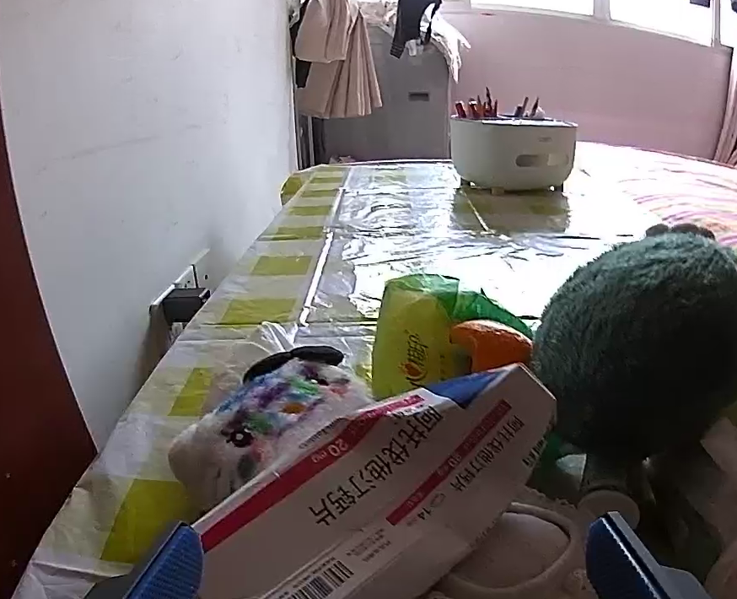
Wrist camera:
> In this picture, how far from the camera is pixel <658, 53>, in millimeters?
That's 2372 mm.
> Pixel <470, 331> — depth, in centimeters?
Somewhere near 25.1 cm.
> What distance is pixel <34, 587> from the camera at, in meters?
Approximately 0.168 m.
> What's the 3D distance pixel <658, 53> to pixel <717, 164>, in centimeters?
I'd say 145.3 cm.
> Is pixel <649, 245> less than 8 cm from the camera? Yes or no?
No
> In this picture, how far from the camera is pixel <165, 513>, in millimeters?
Estimated at 216 mm.
